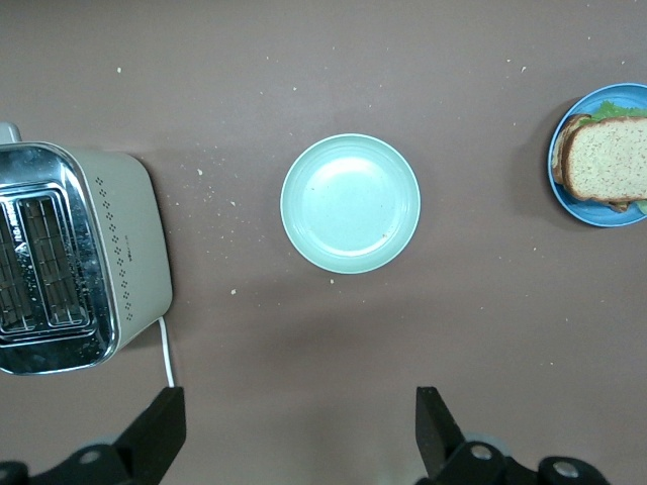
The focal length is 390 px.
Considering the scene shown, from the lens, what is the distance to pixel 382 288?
1.963 ft

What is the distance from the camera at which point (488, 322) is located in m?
0.609

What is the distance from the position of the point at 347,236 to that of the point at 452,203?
163 mm

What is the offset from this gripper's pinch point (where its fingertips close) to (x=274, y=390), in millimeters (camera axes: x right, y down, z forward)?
(-73, 167, 459)

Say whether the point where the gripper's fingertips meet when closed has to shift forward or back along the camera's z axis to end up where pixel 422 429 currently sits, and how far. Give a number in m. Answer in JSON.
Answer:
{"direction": "back", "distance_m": 0.023}

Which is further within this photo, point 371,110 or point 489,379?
point 489,379

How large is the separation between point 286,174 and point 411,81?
8.69 inches

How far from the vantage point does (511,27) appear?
1.773ft

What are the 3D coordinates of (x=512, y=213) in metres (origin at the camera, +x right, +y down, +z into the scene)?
(0.277, -0.049, 0.582)

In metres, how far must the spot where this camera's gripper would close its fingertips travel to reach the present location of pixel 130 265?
0.374

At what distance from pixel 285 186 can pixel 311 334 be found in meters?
0.232

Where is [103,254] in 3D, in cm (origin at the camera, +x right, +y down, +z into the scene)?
(-23.7, 0.8, 41.3)

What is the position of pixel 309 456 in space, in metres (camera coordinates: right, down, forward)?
(-0.028, 0.346, 0.643)

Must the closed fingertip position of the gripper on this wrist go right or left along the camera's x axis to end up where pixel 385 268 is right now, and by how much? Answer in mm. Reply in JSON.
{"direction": "right", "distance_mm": 99}

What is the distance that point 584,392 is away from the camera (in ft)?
2.061

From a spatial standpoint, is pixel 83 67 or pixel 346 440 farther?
pixel 346 440

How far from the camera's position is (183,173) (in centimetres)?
56.8

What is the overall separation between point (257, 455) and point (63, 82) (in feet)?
2.092

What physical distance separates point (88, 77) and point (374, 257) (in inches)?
18.88

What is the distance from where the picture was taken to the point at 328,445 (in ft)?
2.100

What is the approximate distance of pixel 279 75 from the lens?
0.548 meters

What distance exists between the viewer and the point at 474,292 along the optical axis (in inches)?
23.65

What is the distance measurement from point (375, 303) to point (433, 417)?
1.579 feet

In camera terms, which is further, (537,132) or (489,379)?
(489,379)

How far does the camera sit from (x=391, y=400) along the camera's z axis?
0.628 m
